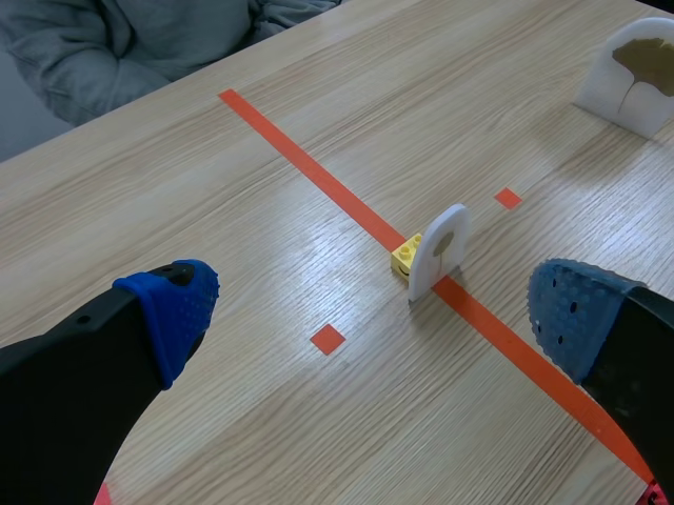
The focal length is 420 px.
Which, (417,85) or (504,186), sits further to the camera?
(417,85)

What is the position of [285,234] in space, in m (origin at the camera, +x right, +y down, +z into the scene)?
(-0.050, -0.025, 0.376)

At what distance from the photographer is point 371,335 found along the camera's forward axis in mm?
318

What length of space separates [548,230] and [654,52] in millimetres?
201

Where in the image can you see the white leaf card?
(441, 251)

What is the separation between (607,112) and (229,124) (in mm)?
408

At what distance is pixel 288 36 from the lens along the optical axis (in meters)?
0.56

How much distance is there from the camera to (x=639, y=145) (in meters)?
0.41

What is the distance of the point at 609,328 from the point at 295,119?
427mm

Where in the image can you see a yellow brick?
(405, 256)

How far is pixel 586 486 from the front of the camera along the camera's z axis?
0.843 feet

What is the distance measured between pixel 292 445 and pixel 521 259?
235mm

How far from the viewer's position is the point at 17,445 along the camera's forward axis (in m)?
0.06

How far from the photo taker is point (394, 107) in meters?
0.46

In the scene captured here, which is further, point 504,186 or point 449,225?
point 504,186

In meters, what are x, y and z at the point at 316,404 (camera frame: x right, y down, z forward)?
(-0.017, 0.102, 0.293)

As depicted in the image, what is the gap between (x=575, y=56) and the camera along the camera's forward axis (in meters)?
0.50

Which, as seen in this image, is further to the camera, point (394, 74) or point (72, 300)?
point (394, 74)

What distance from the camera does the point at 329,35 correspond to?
1.811 ft
